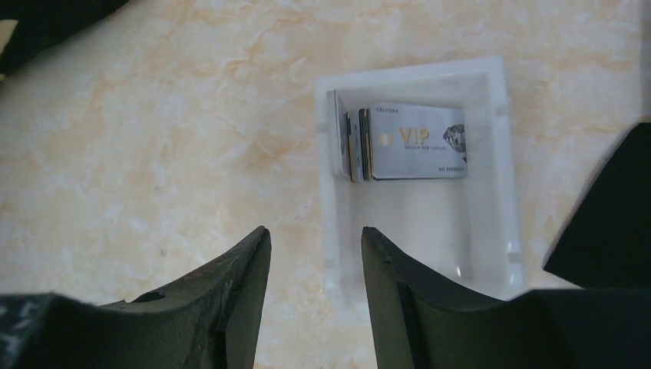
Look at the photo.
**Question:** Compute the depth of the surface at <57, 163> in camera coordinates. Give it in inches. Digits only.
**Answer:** 13.8

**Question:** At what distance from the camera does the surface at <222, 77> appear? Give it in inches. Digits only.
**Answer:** 12.6

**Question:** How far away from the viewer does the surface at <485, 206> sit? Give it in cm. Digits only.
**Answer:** 27.2

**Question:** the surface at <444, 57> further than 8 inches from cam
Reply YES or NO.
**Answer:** YES.

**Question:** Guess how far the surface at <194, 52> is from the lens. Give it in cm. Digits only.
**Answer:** 32.8

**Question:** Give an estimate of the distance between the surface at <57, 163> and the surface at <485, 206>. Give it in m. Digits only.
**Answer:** 0.426

